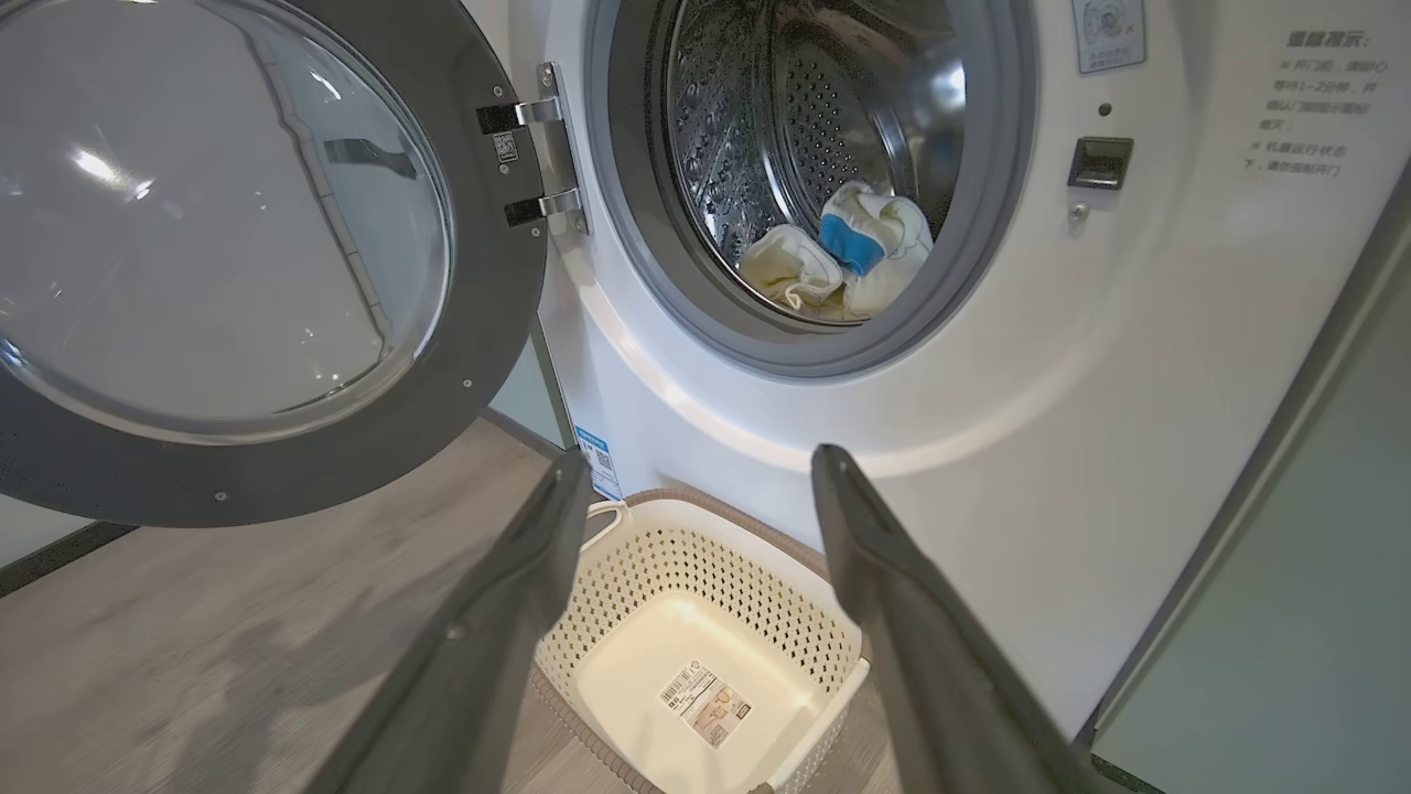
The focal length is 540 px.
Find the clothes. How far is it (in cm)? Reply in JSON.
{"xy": [849, 258], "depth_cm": 51.1}
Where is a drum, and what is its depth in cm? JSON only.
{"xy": [772, 109], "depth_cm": 63.1}
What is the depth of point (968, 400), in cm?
32.4
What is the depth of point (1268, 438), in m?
0.220
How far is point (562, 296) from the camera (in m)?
0.552
